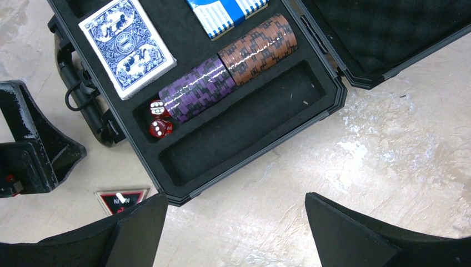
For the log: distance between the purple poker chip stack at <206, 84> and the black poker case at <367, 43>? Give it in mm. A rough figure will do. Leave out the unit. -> 151
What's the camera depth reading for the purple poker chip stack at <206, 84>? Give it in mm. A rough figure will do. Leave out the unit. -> 220
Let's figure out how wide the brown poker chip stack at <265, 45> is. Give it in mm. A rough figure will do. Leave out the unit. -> 37
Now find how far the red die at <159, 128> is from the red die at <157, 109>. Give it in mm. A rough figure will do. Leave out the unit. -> 20
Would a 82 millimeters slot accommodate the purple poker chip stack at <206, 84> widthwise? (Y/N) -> Y.
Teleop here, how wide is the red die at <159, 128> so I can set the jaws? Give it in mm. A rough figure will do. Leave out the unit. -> 22
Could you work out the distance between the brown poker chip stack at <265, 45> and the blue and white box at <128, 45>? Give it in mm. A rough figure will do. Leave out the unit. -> 137
